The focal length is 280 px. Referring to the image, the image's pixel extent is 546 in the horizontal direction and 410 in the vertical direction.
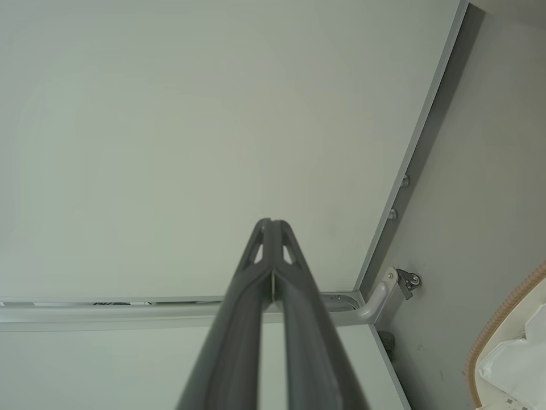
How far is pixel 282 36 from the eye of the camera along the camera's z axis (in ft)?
1.664

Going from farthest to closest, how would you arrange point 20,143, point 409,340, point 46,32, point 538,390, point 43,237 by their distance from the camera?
point 409,340 → point 43,237 → point 20,143 → point 46,32 → point 538,390

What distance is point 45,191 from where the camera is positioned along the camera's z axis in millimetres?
602

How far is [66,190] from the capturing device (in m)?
0.610

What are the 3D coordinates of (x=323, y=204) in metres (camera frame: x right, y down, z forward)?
(0.130, -0.002, 0.728)

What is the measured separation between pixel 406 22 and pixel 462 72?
188 millimetres

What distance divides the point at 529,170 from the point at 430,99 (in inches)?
9.33

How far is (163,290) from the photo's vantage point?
0.836 metres

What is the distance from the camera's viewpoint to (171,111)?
55.7 centimetres

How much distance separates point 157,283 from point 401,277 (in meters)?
0.679

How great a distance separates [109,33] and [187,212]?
39.8 cm

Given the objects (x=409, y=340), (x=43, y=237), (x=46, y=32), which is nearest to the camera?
(x=46, y=32)

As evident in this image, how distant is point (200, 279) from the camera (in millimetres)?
829

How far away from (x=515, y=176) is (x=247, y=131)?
0.501 meters

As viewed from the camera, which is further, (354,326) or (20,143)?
(354,326)

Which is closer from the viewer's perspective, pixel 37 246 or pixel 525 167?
pixel 525 167

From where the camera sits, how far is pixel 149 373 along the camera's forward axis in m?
0.636

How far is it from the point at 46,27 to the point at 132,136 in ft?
0.749

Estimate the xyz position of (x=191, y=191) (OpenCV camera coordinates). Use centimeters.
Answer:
(-19.5, -3.3, 66.2)

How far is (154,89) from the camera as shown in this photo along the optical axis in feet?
1.740

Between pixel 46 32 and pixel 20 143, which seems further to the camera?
pixel 20 143

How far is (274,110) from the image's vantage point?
579 millimetres

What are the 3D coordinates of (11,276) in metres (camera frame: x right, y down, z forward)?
(-0.720, 0.197, 0.719)
